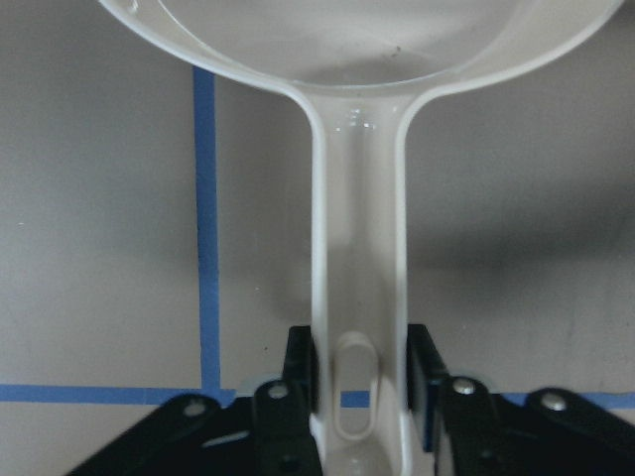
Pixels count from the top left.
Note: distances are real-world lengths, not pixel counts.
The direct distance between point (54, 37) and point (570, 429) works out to ten inches.
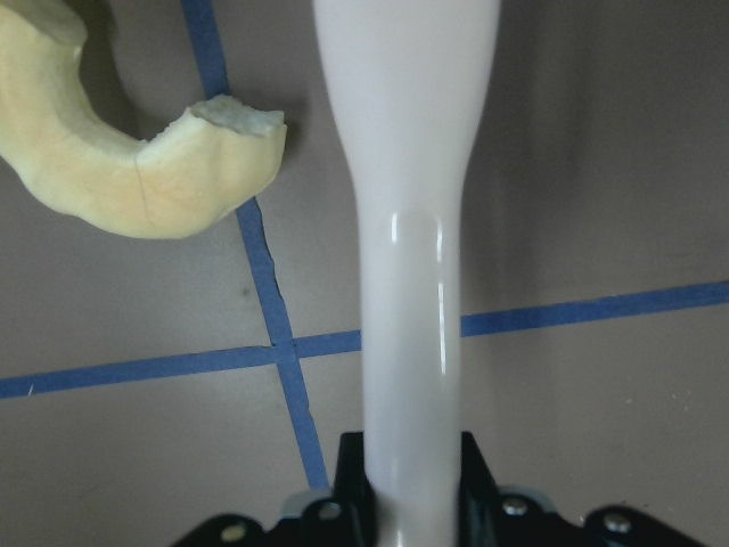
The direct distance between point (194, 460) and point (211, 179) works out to six inches.
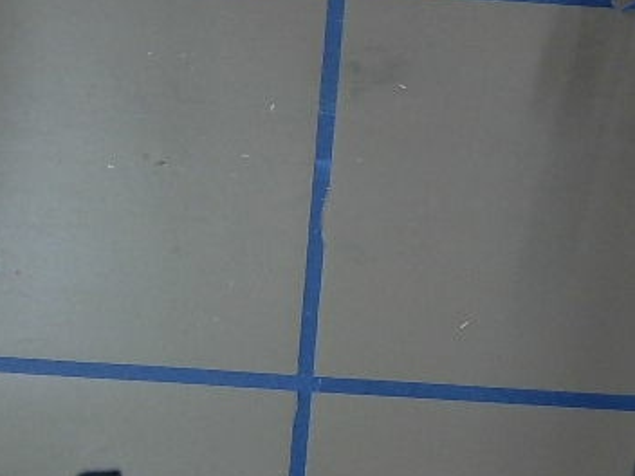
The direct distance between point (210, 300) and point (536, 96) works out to nine inches.
